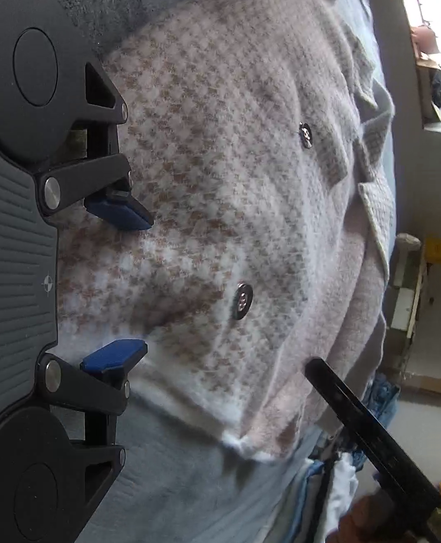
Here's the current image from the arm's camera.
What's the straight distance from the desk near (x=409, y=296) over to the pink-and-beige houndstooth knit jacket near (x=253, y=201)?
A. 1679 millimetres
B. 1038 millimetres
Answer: A.
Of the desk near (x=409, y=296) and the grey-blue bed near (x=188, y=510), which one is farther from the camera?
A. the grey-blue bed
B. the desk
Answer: B.
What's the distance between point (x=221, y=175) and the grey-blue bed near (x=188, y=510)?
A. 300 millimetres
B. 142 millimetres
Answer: A.
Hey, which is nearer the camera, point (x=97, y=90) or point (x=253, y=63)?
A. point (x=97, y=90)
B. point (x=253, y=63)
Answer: A.
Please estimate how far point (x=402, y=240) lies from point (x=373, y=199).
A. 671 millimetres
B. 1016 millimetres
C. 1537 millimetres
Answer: B.
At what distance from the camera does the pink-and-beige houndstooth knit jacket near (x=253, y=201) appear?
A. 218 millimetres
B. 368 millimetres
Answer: A.
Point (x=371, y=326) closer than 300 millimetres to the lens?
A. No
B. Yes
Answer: A.
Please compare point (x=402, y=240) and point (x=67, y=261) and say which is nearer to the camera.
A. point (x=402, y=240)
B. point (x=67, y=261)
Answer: B.
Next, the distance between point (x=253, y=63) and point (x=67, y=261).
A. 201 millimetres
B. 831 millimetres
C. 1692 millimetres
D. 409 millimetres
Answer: A.
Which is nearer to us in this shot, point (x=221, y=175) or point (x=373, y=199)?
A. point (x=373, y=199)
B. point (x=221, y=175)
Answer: B.
